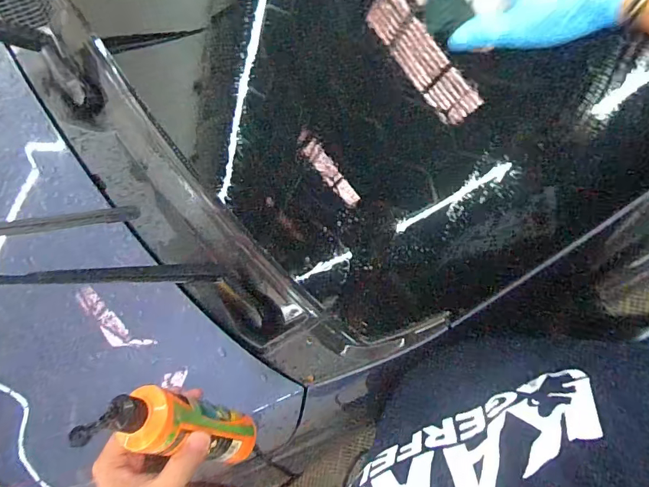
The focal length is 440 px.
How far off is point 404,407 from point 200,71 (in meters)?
1.495

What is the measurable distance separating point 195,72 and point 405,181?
4.350 feet

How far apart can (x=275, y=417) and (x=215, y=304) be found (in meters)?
0.182

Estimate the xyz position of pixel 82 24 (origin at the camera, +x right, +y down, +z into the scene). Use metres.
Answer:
(-0.361, -0.326, 0.658)

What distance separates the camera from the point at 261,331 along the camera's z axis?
631mm

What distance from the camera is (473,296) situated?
1.782 feet

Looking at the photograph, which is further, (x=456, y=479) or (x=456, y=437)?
(x=456, y=437)

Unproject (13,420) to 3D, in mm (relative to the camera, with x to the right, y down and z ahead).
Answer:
(-624, 356, 885)

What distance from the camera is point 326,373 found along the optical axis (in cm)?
59.9

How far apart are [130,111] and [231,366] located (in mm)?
404

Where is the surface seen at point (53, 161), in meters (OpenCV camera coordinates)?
(-0.409, -0.124, 0.665)

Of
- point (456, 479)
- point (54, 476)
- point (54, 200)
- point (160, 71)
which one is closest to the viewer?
point (456, 479)

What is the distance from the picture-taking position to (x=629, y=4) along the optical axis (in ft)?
1.006

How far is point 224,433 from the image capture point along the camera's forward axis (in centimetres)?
41.1

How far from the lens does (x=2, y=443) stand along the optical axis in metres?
0.875

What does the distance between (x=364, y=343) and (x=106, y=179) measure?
0.444 meters

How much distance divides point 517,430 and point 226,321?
435 millimetres

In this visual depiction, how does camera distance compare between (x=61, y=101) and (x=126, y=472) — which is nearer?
(x=126, y=472)

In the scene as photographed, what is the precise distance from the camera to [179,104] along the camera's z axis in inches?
62.50

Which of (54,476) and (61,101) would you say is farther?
(54,476)

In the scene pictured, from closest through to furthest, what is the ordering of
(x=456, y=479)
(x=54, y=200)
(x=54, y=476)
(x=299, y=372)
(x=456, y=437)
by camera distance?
(x=456, y=479), (x=456, y=437), (x=299, y=372), (x=54, y=200), (x=54, y=476)

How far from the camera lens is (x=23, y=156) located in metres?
0.819

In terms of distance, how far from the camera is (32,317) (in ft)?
2.433
